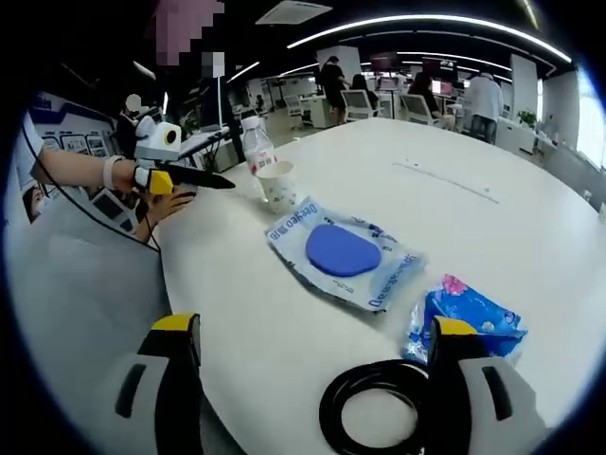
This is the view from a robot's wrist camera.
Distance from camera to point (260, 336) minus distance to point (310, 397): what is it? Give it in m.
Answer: 0.057
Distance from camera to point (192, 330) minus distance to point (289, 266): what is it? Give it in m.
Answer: -0.187
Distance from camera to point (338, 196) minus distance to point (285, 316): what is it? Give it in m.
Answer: 0.170
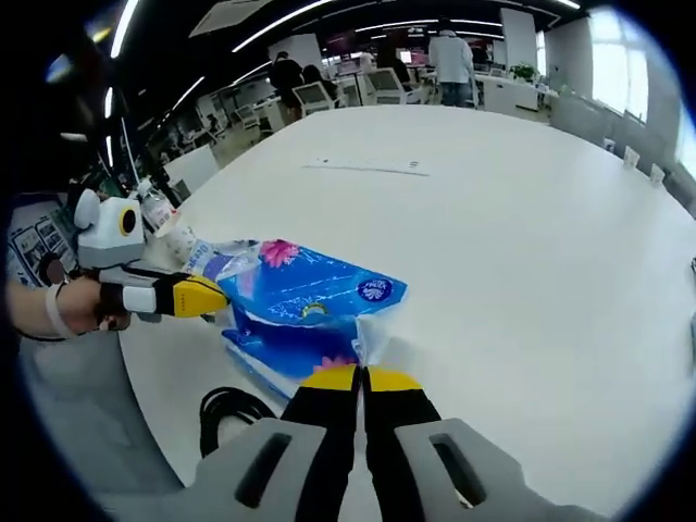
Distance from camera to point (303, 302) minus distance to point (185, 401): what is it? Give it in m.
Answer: -0.029
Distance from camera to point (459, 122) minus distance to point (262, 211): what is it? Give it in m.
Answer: 0.146
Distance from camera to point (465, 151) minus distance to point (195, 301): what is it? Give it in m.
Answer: 0.252
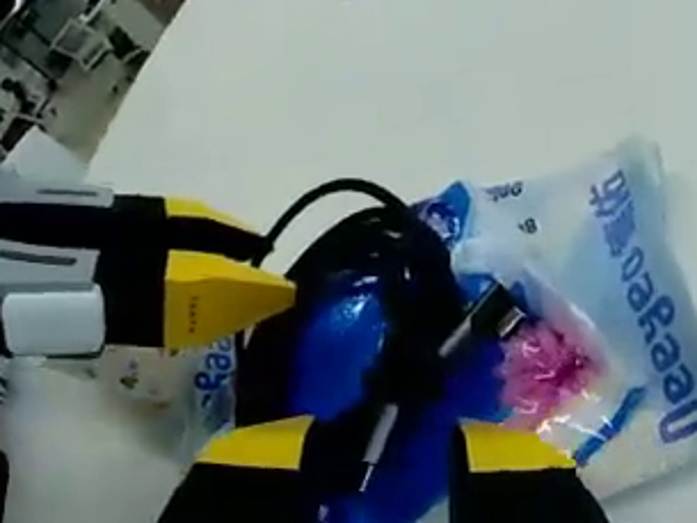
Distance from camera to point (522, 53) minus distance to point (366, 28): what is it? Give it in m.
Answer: -0.098
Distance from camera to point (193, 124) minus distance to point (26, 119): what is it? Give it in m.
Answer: -4.006
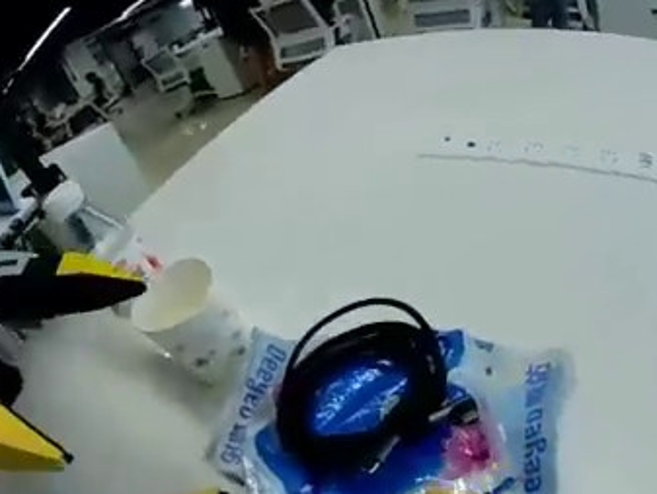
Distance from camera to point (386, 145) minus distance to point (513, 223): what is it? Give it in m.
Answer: 0.172
